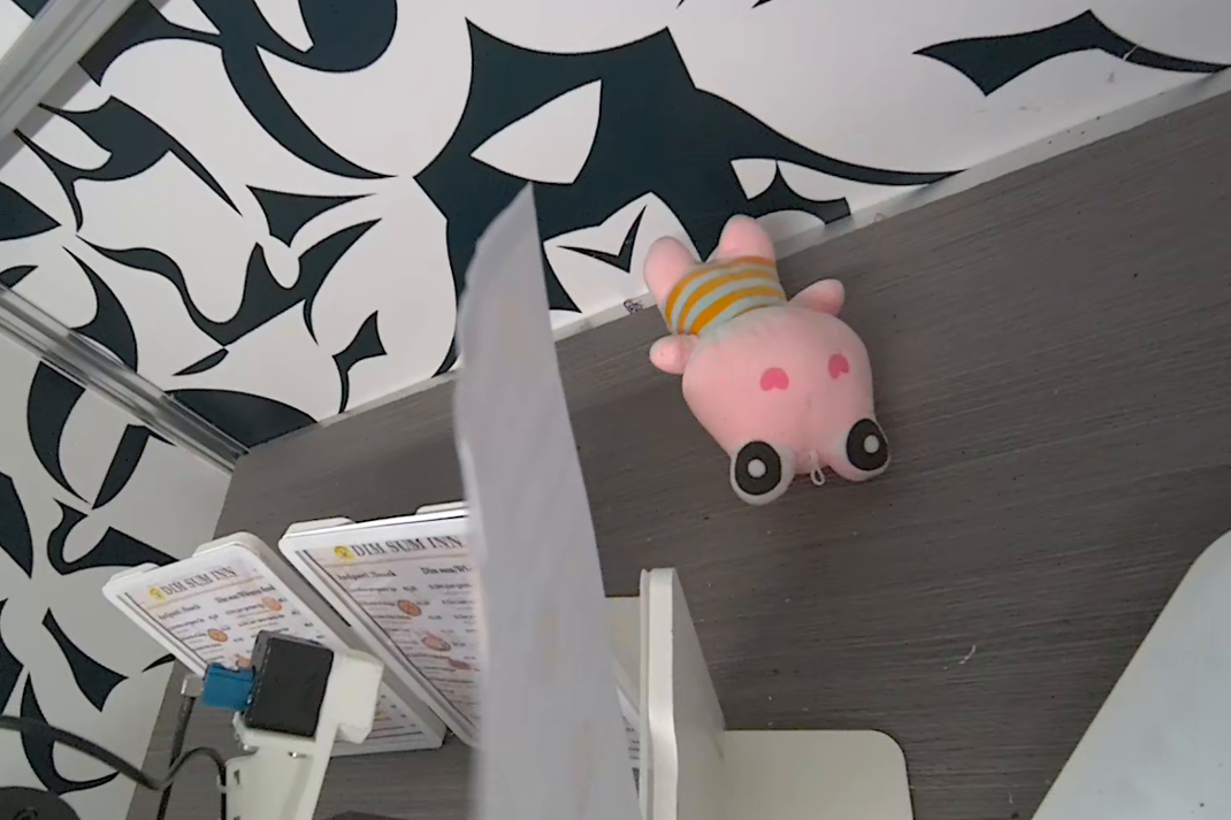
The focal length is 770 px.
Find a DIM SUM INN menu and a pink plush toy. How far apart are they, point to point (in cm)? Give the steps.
DIM SUM INN menu: at (223, 596), depth ≈ 50.9 cm
Pink plush toy: at (769, 361), depth ≈ 45.6 cm
Offset in the image plane ≈ 36.9 cm
Depth offset = 50.9 - 45.6 = 5.3 cm
Distance = √(offset in the image plane² + depth offset²) = √(36.9² + 5.3²) = 37.3 cm
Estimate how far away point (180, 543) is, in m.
0.95
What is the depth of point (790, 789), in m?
0.42
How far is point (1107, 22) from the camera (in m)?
0.48
